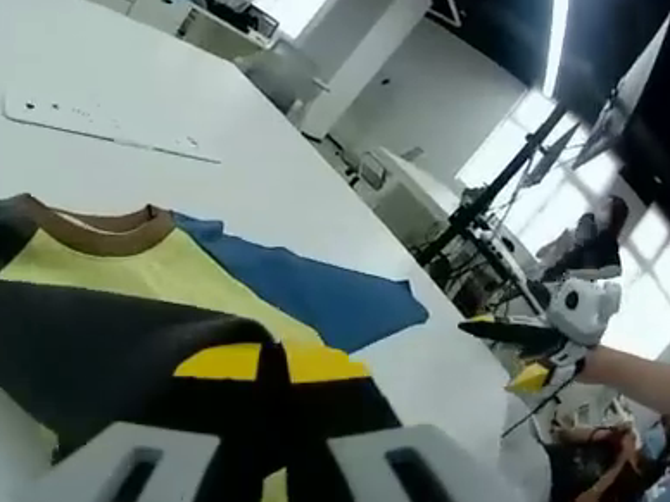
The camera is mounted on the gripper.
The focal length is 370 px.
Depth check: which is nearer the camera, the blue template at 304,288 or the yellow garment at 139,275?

Pretty sure it's the yellow garment.

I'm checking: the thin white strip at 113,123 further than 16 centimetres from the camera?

Yes

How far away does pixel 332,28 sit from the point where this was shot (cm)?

It's roughly 388.7 centimetres from the lens.

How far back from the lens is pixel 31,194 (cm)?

About 19.3 centimetres from the camera.

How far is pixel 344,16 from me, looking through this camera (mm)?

The depth is 3804 millimetres.

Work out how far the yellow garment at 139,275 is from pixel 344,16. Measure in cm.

Around 459.9 centimetres.

